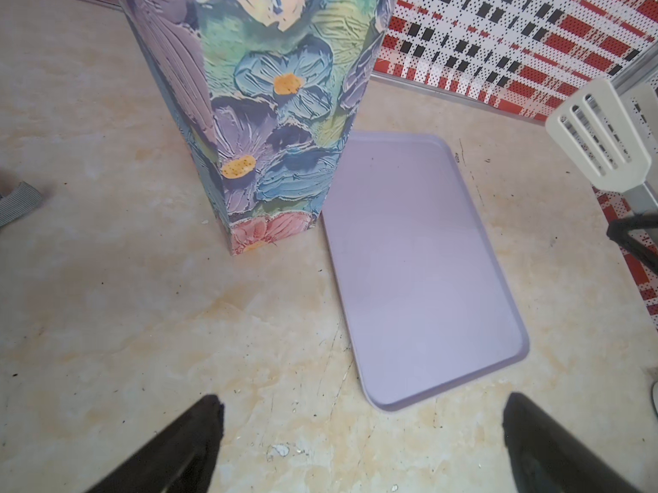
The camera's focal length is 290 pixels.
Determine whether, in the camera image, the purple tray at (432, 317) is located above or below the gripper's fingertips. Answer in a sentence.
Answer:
The purple tray at (432, 317) appears above the gripper's fingertips in the camera image.
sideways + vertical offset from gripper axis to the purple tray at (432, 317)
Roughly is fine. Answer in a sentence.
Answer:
Go 10 centimeters right and 17 centimeters down.
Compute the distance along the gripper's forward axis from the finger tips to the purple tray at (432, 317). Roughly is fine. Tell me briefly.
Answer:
Estimated 25 centimeters.
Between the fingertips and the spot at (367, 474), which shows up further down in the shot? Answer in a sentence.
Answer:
The spot at (367, 474) is further down in the shot.
